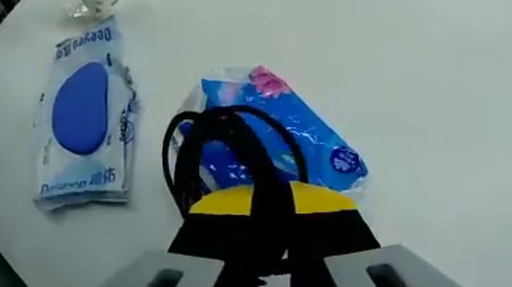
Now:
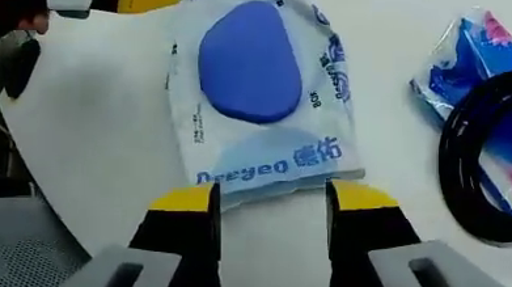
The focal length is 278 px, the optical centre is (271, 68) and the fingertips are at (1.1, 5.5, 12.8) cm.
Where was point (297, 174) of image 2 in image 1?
[86, 189]
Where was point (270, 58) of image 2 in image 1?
[91, 108]
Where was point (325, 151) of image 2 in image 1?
[107, 176]
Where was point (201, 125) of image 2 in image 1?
[48, 153]
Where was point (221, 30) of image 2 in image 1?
[70, 85]
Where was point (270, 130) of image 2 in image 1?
[83, 159]
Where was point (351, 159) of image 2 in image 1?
[119, 183]
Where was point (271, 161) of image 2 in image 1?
[79, 180]
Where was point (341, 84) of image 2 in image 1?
[127, 130]
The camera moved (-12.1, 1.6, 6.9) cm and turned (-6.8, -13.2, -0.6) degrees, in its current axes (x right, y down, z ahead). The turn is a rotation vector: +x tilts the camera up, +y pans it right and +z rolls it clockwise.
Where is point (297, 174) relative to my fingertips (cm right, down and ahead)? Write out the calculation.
Same point in image 1: (86, 189)
Lens distortion: too large to triangulate
Depth: about 14.6 cm
Right of the camera: about 1.5 cm
Down from the camera: about 5.9 cm
Offset = (right, down, depth) - fingertips = (1.5, 5.9, 14.6) - (1.1, 5.5, 12.8) = (0.4, 0.4, 1.8) cm
If I closed now, would that point be between the fingertips? no
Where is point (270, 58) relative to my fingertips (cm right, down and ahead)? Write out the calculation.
Same point in image 1: (91, 108)
Lens distortion: too large to triangulate
Depth: about 20.0 cm
Right of the camera = (x - centre x) * depth / focal length = (270 - 271) * 20.0 / 278 = -0.1 cm
Down from the camera = (y - centre y) * depth / focal length = (58 - 68) * 20.0 / 278 = -0.7 cm
Offset = (right, down, depth) - fingertips = (-0.1, -0.7, 20.0) - (1.1, 5.5, 12.8) = (-1.2, -6.2, 7.2) cm
If I closed now, would that point be between the fingertips? no
